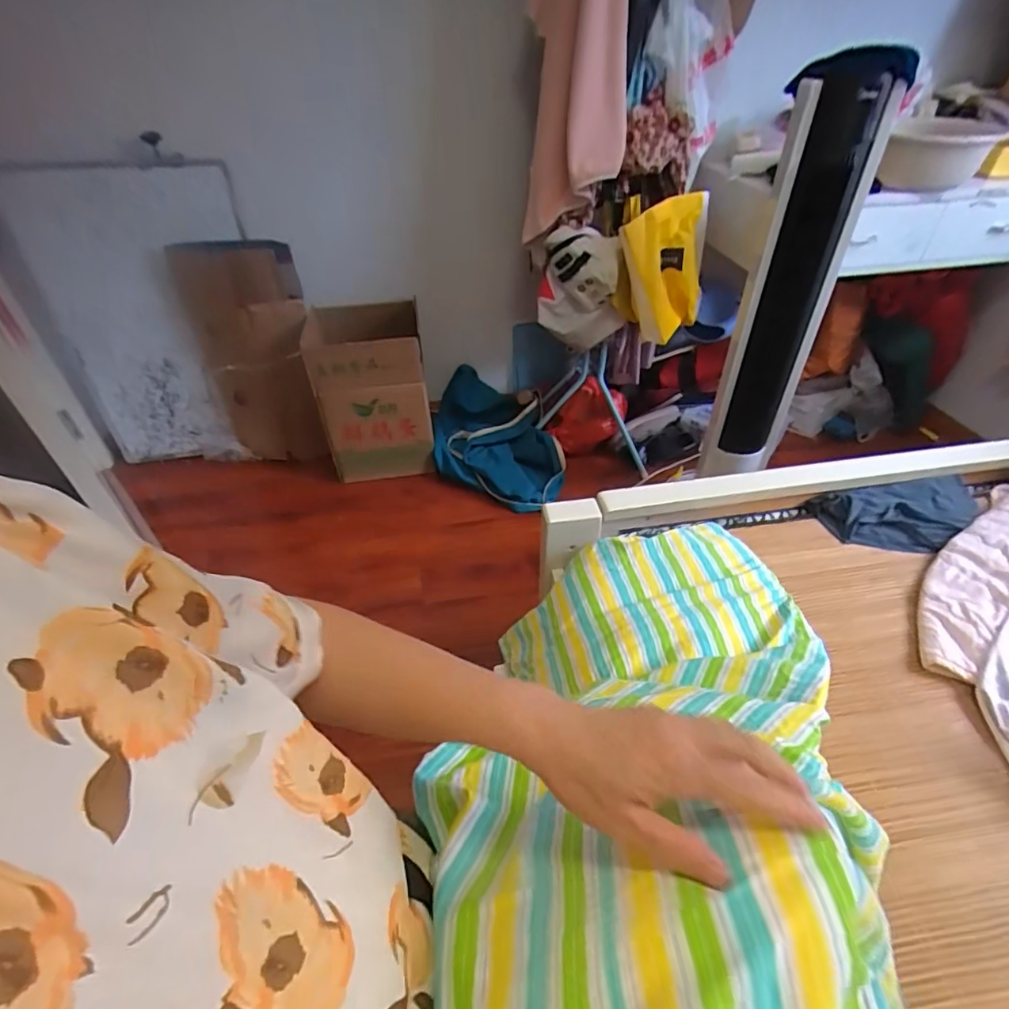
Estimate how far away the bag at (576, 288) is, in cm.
144.5
